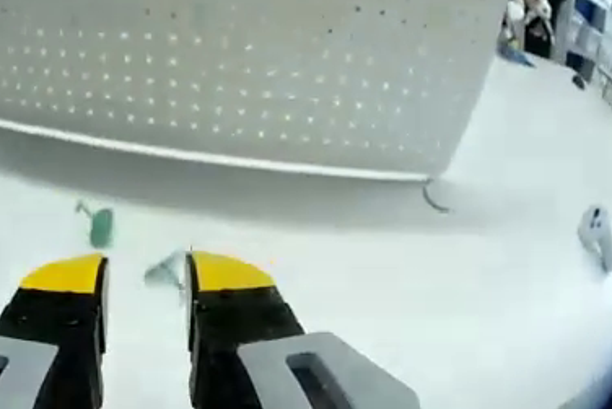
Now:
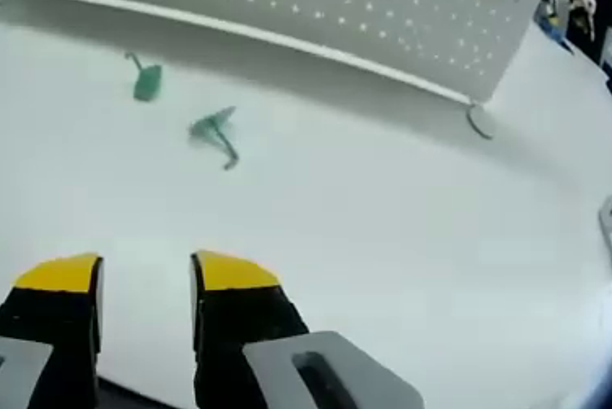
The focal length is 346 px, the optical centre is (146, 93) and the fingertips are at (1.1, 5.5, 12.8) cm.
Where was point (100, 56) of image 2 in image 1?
[54, 199]
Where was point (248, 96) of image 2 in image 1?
[200, 231]
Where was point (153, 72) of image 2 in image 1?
[105, 217]
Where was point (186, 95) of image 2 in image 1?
[138, 242]
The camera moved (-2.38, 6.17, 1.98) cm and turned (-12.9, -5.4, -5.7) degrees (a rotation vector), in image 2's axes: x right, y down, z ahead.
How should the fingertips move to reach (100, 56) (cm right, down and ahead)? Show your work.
Same point in image 1: (54, 199)
Lens distortion: too large to triangulate
Depth ~ 36.2 cm
Right of the camera ~ -4.9 cm
Down from the camera ~ -4.0 cm
From the fingertips = (right, down, depth) - fingertips = (-4.9, -4.0, 36.2) - (1.1, 5.5, 12.8) = (-6.0, -9.5, 23.4) cm
Would the fingertips close on that exact spot? no
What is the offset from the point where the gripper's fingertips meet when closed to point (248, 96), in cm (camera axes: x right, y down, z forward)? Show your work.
Same point in image 1: (200, 231)
Lens distortion: too large to triangulate
Depth ~ 31.2 cm
Right of the camera ~ 9.5 cm
Down from the camera ~ 0.3 cm
From the fingertips = (right, down, depth) - fingertips = (9.5, 0.3, 31.2) - (1.1, 5.5, 12.8) = (8.4, -5.2, 18.4) cm
Would the fingertips close on that exact spot? no
